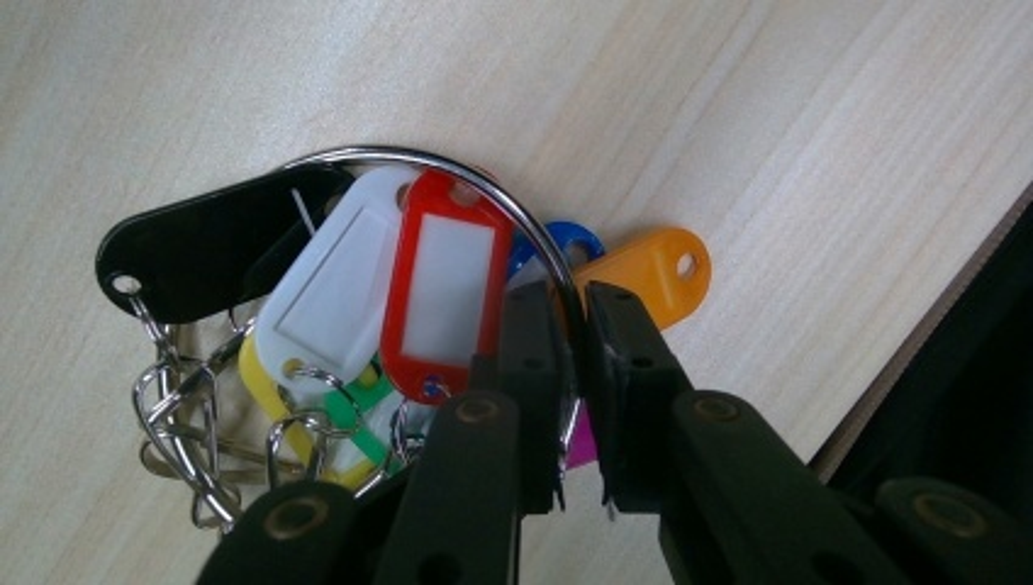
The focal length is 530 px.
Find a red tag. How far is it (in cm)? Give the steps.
Location: (456, 230)
Endpoints: (429, 404), (463, 184)
Apparent span = sqrt((463 - 429)**2 + (404 - 184)**2) = 223 px
Actual span ~ 3.7 cm
Distance from the camera = focal length * actual span / apparent span = 530 * 3.7 / 223 = 8.8 cm
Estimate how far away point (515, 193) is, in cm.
11.4
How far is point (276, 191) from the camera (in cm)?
10.1
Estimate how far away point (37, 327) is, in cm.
10.6
